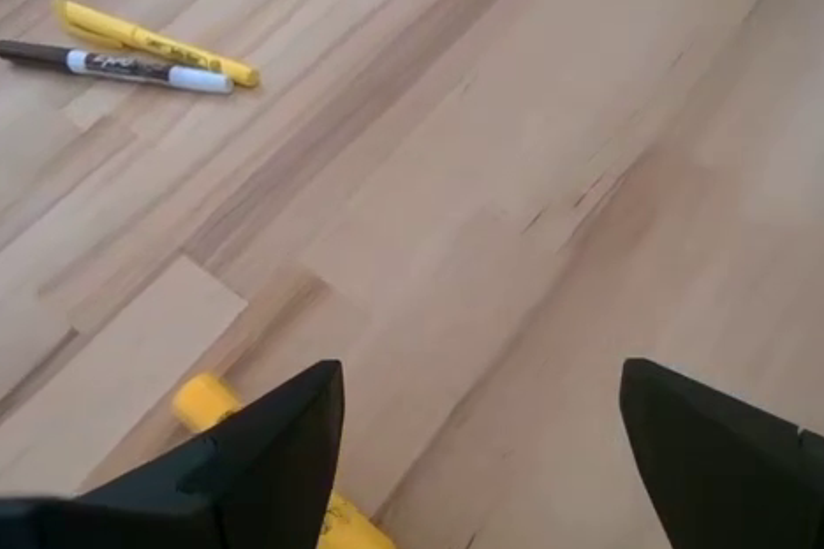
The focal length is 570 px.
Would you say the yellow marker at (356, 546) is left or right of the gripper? left
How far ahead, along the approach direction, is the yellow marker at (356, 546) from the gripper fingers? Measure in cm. 4.3
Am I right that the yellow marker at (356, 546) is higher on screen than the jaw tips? no
